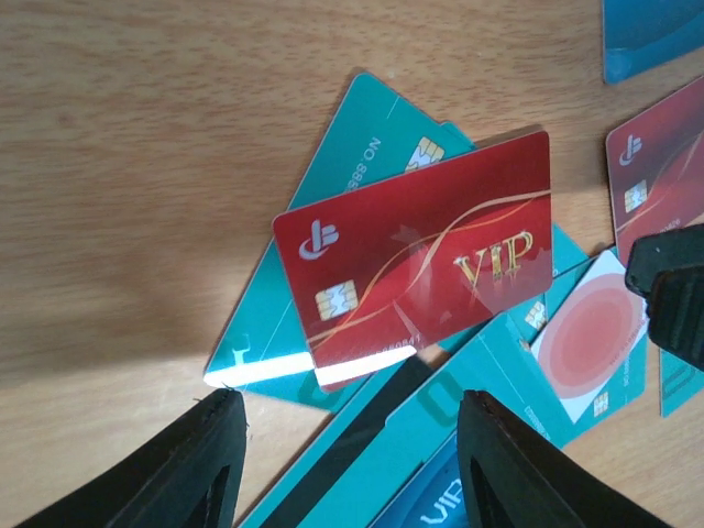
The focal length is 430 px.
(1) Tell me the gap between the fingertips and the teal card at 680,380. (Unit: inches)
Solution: 7.7
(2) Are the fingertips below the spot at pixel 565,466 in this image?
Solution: no
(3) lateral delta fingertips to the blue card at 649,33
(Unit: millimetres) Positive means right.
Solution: 90
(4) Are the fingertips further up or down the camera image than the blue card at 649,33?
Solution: down
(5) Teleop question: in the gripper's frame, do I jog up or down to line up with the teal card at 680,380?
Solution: down
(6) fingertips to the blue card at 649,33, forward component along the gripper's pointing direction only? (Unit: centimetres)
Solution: 7.9
